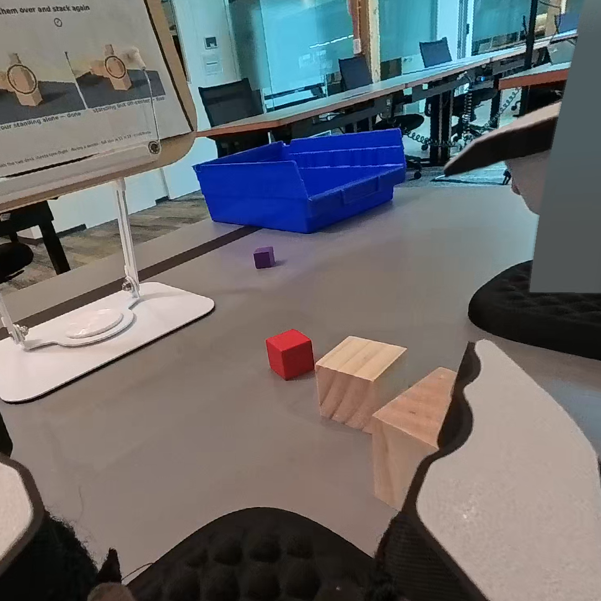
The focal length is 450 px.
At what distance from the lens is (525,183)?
29.4 cm

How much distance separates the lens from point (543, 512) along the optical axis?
0.244 feet

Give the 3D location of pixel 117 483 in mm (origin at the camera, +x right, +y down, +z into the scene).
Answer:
(-109, 109, 238)

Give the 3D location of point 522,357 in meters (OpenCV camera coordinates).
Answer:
(0.140, 0.041, 0.319)

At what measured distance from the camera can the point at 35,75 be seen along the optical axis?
0.36m

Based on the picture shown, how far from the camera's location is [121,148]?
403 mm

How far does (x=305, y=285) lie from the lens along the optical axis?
488 mm

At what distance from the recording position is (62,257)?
1.96 meters

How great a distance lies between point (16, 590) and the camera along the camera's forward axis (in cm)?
5.5

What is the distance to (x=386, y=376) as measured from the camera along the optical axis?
25.6 cm

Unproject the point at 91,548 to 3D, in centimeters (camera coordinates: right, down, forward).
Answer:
(-10.6, 12.5, 19.7)

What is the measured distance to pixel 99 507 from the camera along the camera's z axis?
221 mm
